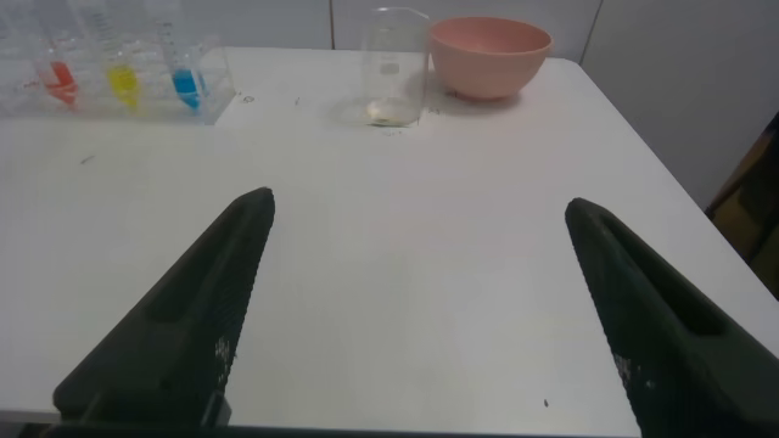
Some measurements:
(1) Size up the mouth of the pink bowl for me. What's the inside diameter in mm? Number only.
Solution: 143
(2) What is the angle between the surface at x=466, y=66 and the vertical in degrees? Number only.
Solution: 19
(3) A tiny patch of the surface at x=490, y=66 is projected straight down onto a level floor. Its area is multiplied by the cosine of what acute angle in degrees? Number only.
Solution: 71
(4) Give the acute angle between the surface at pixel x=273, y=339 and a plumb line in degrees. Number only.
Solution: 90
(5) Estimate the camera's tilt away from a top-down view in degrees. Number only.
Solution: 49
